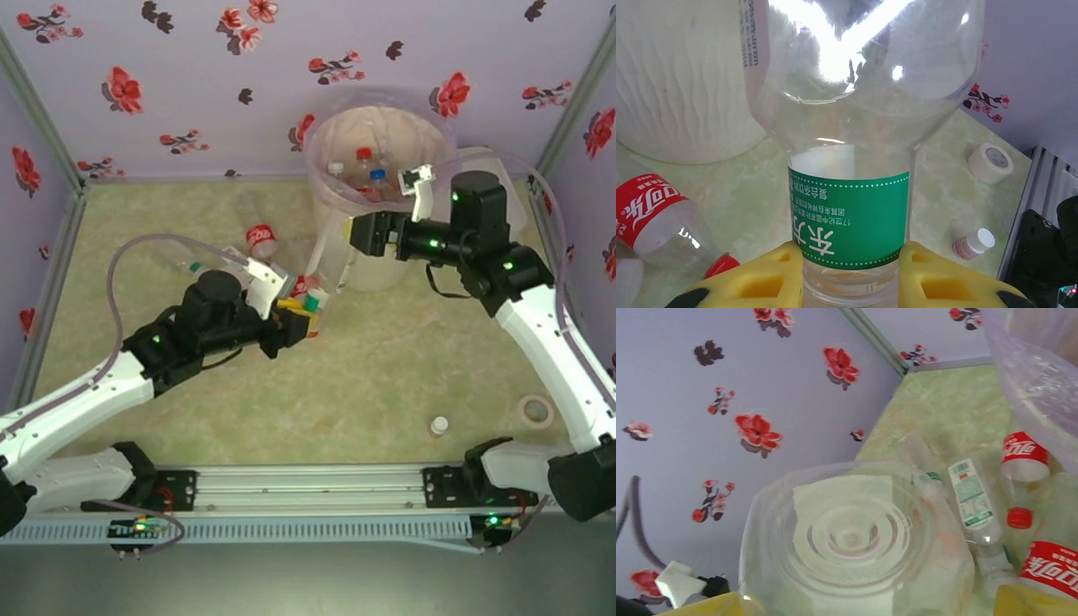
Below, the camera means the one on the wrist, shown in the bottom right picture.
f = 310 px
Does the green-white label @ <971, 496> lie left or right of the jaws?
Right
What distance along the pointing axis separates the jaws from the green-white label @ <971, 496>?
0.325 m
